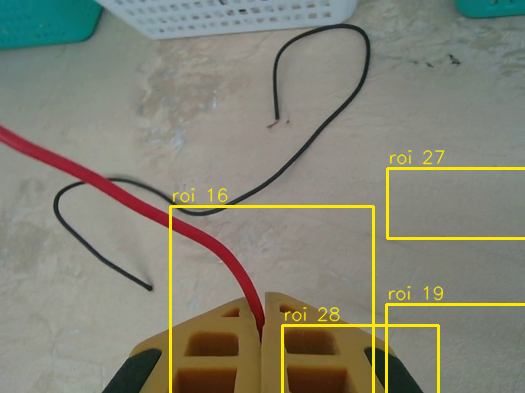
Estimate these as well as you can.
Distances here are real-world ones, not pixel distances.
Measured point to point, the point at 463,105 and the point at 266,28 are 0.16 m apart.
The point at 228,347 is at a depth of 0.07 m.
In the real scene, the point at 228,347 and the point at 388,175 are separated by 0.18 m, point to point.
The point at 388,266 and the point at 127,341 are 0.18 m apart.
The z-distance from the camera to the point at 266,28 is 0.27 m.
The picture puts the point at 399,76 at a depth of 0.24 m.
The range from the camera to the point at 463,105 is 0.22 m.
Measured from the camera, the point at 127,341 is 0.22 m away.
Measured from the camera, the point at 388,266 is 0.20 m away.
